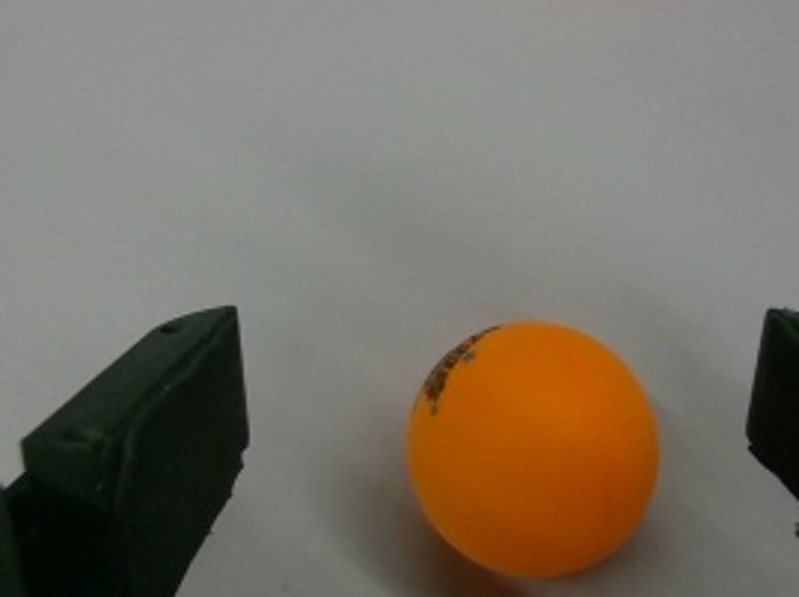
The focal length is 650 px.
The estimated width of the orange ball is 0.037 meters.
